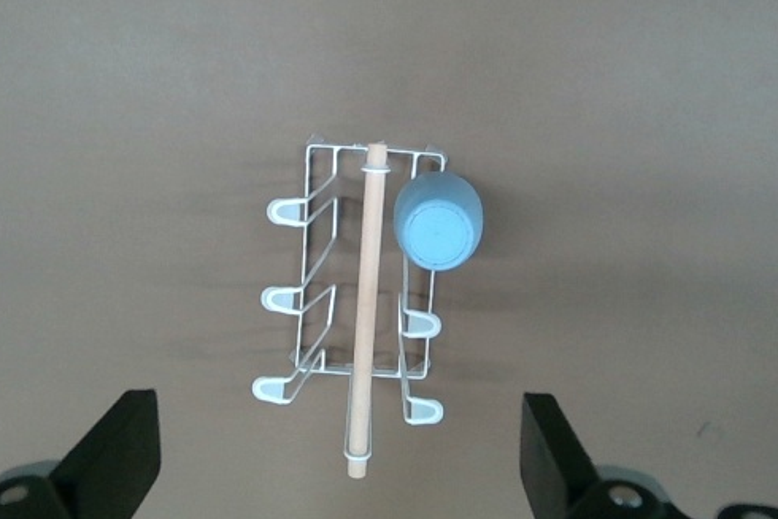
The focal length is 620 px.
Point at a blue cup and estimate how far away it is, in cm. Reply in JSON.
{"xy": [439, 210], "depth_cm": 45.3}
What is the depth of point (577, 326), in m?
0.627
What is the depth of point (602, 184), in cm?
60.7
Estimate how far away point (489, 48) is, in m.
0.589
